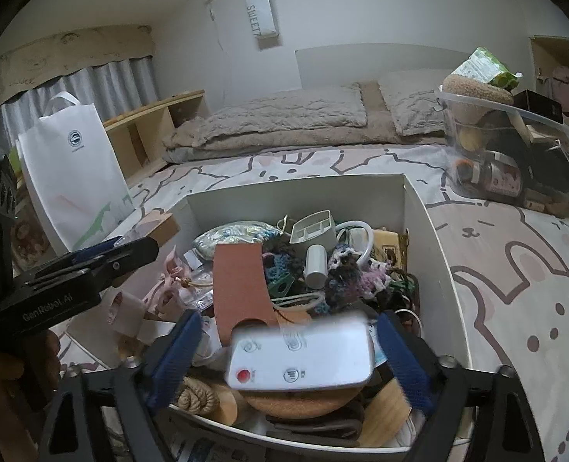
In this image, the surface at 139,156 is behind the cork disc near 300,402 by roughly 96.8 centimeters.
The 3D distance between the surface at 338,86 and the white remote near 300,361 comes to 109.7 centimeters.
The white remote near 300,361 has a depth from the camera of 10.7 centimeters.
The distance between the lens and the surface at 226,308 is 16.9 centimeters.
The cork disc near 300,402 and the surface at 295,205 are 23.3 centimeters apart.
Along the camera's viewing axis, the surface at 321,162 is 62.9 centimeters out.
From the viewpoint of this photo, the surface at 296,139 is 78.6 centimeters away.
From the look of it, the surface at 455,330 is 9.3 centimeters from the camera.
